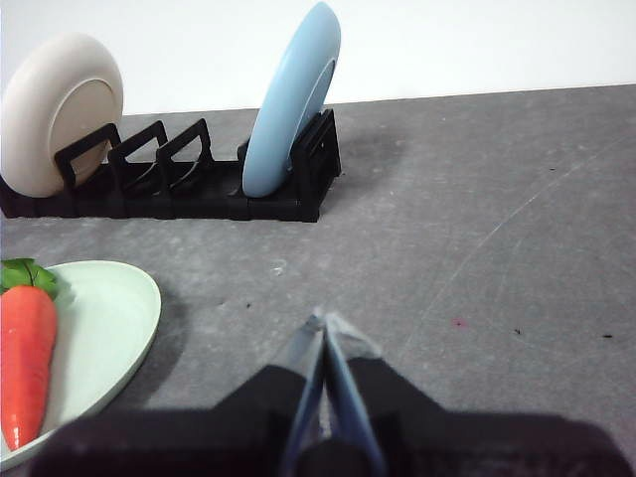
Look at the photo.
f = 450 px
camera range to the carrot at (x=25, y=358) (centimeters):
29.5
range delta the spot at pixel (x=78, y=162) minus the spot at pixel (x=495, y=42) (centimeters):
-14.3
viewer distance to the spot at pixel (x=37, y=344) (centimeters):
31.1
